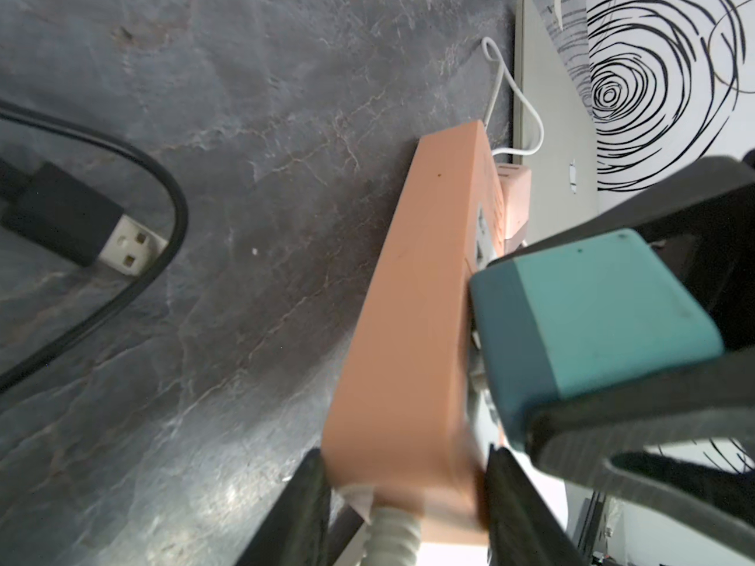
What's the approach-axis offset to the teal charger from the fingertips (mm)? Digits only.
8
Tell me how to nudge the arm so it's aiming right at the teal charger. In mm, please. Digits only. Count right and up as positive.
40, 35
